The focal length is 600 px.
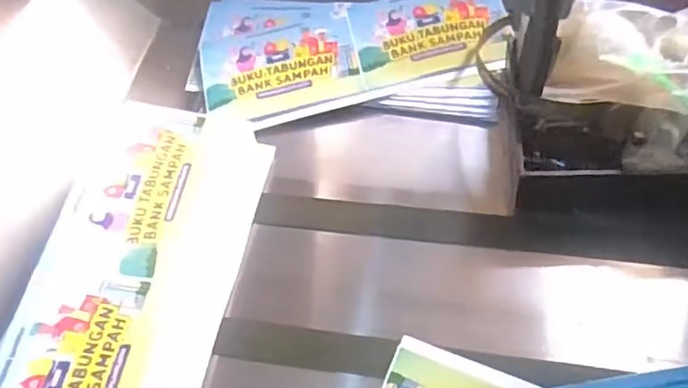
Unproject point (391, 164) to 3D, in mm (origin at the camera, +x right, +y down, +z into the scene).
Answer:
(43, -26, 538)

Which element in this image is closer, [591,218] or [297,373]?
[591,218]

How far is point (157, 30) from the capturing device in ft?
2.269

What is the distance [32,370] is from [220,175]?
0.652 feet

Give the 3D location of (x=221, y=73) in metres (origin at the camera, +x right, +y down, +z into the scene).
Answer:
(-0.120, -0.120, 0.604)

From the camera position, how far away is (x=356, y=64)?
58.9 centimetres

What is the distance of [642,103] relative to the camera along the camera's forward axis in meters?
0.440

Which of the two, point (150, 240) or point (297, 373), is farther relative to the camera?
point (297, 373)

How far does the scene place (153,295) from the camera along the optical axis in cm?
46.5

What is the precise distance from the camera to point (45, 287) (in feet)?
1.531

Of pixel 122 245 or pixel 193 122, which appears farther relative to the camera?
pixel 193 122

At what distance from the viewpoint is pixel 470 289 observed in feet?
1.648

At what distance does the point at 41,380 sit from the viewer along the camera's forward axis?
435 mm

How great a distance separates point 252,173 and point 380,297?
160mm

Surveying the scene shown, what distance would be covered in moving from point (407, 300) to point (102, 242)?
0.811 ft

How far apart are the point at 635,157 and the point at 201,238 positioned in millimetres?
353

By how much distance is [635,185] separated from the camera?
47.3 cm

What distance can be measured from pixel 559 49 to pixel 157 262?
37.7 cm

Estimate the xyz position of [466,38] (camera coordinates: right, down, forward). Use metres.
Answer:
(0.120, -0.153, 0.581)

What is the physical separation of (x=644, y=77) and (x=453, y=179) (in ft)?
0.566

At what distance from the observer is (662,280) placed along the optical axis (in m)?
0.476
